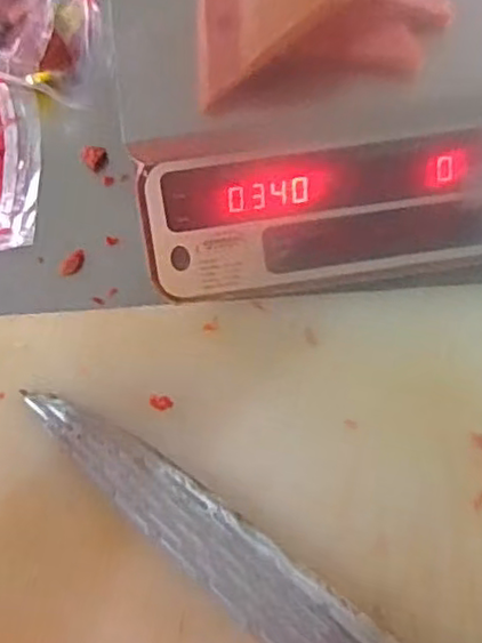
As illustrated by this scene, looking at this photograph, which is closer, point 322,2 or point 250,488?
point 322,2

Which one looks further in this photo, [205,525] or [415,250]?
[415,250]

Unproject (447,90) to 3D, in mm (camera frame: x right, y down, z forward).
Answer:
(118, -133, 421)

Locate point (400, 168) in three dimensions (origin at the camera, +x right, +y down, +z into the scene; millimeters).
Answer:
(95, -92, 438)

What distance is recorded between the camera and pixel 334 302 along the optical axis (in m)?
0.464

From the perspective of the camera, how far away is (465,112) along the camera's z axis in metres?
0.424

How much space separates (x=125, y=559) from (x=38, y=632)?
0.060 metres

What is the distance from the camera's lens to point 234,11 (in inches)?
15.45

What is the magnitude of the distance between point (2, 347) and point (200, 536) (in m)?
0.167

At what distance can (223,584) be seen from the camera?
0.397m

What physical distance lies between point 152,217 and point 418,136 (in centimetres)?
16.3

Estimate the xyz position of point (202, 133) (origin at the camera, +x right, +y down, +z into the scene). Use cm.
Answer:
(-2.2, -10.8, 41.6)

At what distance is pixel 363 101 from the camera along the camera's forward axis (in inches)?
16.67

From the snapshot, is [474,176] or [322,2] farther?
[474,176]

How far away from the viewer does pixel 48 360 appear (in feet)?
1.491

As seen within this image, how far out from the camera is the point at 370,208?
446mm

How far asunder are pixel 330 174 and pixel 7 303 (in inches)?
9.22

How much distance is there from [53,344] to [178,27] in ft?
0.670

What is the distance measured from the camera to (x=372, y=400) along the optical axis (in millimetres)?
442

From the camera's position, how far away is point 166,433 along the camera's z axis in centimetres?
43.6

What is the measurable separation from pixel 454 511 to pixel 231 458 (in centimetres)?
12.8
